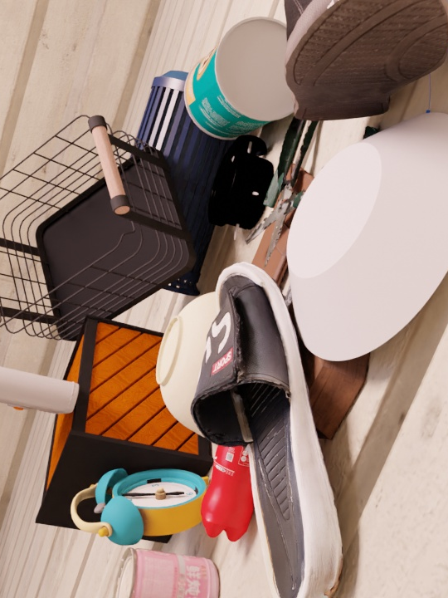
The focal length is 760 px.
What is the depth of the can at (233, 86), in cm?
80.9
